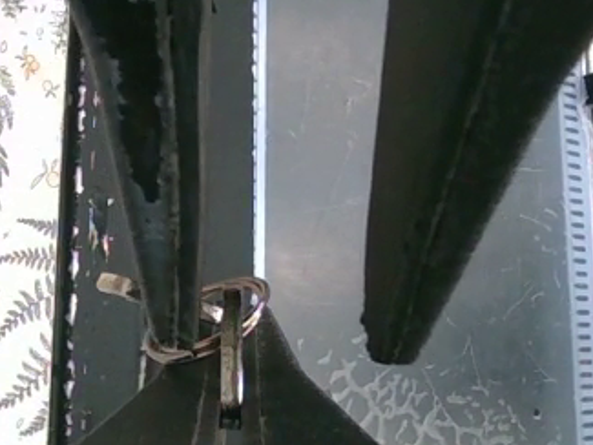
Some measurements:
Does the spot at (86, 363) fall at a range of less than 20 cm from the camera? no
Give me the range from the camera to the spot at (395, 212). ~8.6 cm
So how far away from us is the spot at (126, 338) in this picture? ~43.7 cm
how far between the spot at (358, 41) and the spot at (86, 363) ~30.7 cm
